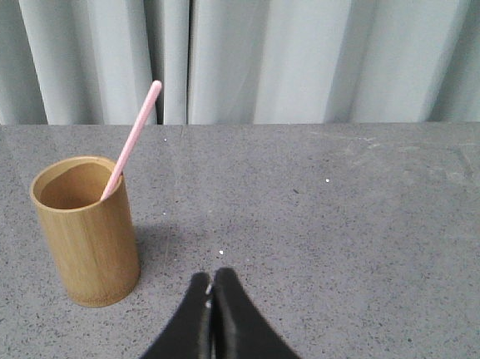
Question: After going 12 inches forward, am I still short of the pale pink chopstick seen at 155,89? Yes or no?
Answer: No.

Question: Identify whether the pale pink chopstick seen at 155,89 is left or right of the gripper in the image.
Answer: The answer is left.

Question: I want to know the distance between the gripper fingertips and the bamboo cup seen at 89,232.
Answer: 0.255 metres from the fingertips.

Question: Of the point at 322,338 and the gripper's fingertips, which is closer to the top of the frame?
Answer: The gripper's fingertips are nearer the top of the frame than the point at 322,338.

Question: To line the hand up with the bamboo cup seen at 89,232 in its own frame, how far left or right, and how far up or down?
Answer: It's 0.108 metres to the left and 0.085 metres down.

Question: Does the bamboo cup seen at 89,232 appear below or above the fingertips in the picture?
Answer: In the picture, the bamboo cup seen at 89,232 is above the fingertips.

